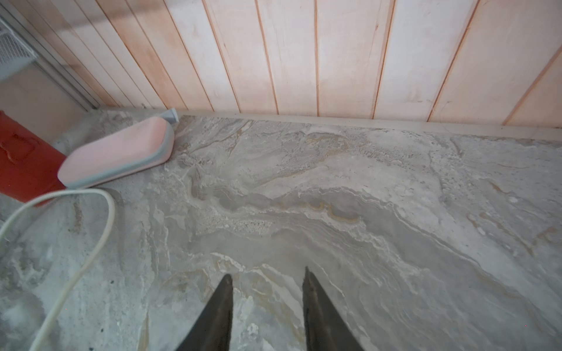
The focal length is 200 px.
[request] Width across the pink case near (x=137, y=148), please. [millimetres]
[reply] Width-wise, the pink case near (x=137, y=148) comes in at 69 millimetres.
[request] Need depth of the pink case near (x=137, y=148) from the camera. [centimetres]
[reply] The pink case near (x=137, y=148) lies at roughly 28.7 centimetres from the camera.
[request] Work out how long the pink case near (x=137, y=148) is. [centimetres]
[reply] From one end to the other, the pink case near (x=137, y=148) is roughly 17.9 centimetres.
